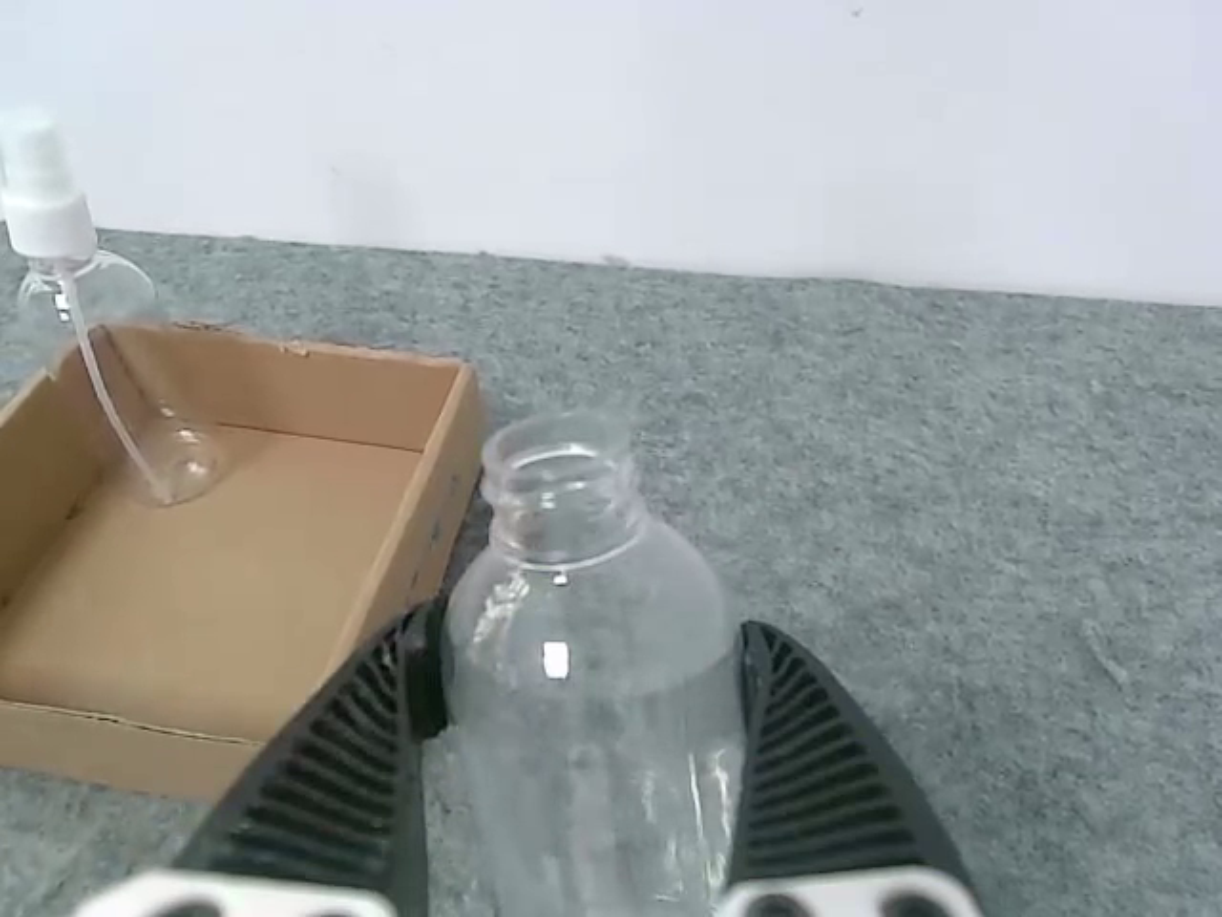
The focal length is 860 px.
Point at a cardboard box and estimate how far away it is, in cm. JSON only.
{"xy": [167, 635], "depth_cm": 29.0}
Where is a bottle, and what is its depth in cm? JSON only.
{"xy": [83, 295], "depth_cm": 29.5}
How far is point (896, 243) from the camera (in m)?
0.461
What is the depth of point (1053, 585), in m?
0.317
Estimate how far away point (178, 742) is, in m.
0.243
